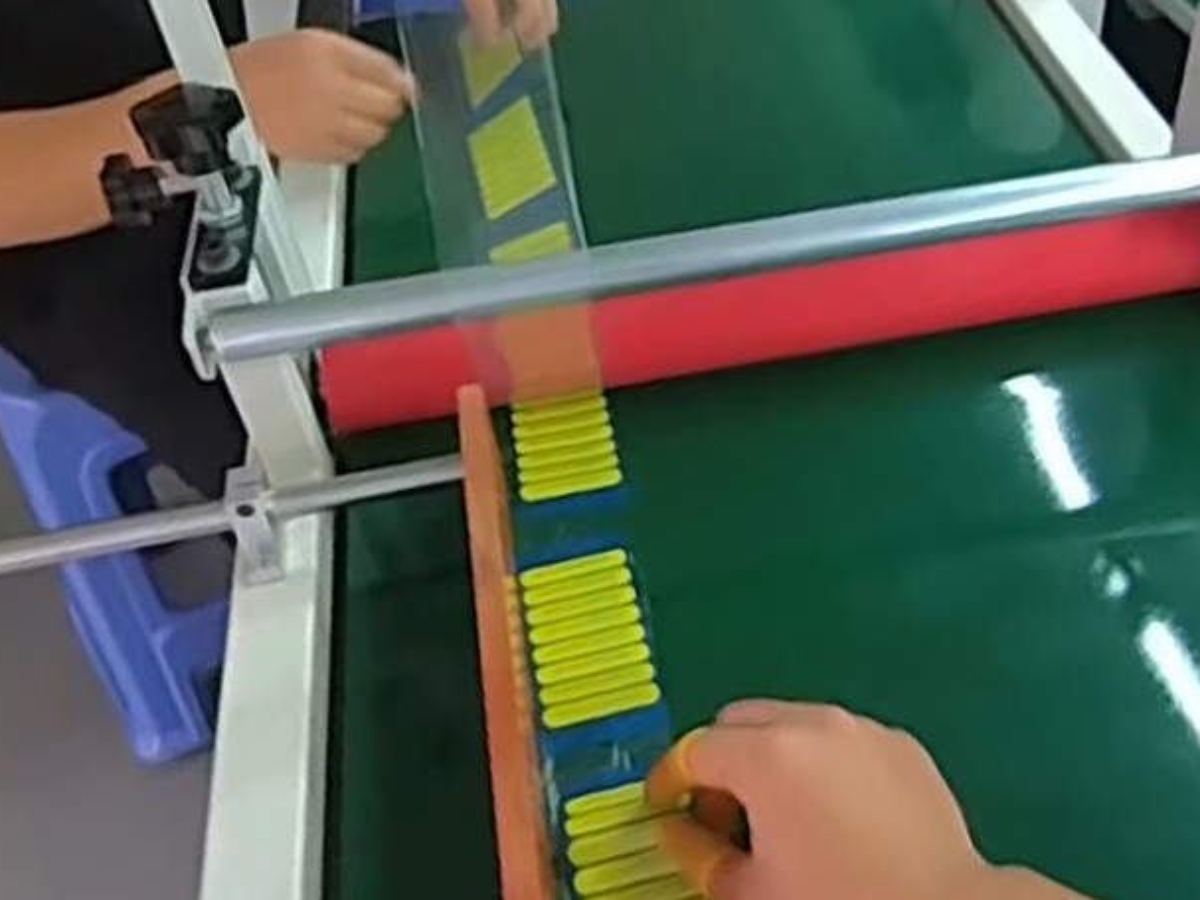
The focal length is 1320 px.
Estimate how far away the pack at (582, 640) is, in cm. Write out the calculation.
Edges: (572, 556), (606, 723)
True size ~ 7.9 cm
Size in the image = sqrt((606 - 572)**2 + (723 - 556)**2) = 170 px
Depth = focal length * true size / size in the image = 1320 * 7.9 / 170 = 61.3 cm
